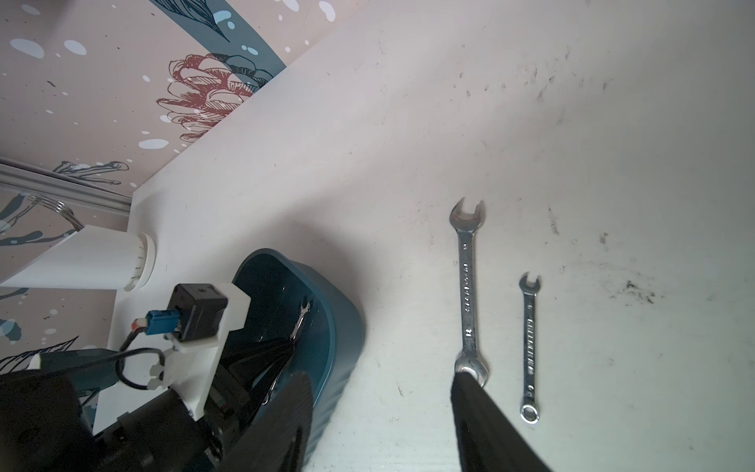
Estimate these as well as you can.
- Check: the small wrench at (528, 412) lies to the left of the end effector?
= No
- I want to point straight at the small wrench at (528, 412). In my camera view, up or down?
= down
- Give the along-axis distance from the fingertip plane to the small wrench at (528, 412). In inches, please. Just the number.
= 2
